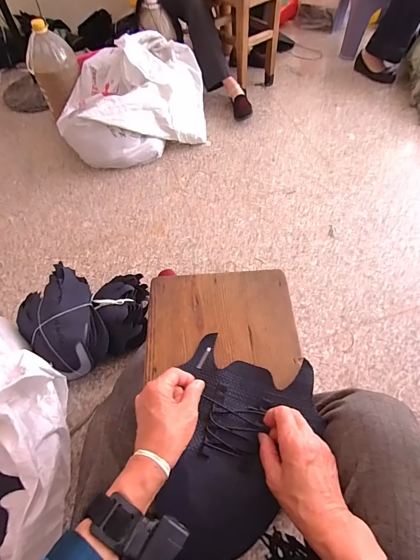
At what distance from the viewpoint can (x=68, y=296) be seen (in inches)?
33.29

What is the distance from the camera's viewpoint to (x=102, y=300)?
91.1 centimetres

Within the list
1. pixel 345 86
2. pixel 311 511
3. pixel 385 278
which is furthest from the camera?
pixel 345 86

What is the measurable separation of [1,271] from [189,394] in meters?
0.969

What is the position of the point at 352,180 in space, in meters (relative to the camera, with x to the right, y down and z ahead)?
(0.545, -0.383, 1.256)

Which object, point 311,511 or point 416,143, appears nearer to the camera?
point 311,511

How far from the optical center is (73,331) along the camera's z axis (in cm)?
81.4

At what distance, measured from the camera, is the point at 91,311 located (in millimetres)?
843

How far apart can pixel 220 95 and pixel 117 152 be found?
66.8cm

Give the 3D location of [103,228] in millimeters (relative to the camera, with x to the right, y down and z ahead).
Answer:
(-383, -185, 1185)

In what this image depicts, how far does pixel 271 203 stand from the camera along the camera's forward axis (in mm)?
1218

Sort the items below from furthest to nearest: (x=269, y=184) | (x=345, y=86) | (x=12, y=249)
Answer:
(x=345, y=86)
(x=269, y=184)
(x=12, y=249)

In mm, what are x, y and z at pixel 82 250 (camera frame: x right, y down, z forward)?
(-443, -104, 1136)

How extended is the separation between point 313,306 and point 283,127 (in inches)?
35.46

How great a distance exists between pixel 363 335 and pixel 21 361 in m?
0.848

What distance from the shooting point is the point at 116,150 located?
1.285 metres

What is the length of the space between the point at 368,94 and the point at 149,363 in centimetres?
171.5

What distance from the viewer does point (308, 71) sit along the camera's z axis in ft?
5.643

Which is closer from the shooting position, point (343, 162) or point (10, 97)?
point (343, 162)

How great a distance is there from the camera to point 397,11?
147.0 centimetres

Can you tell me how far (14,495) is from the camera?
2.058ft

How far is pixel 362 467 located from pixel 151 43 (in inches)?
62.61

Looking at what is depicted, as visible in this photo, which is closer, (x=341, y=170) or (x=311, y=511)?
(x=311, y=511)
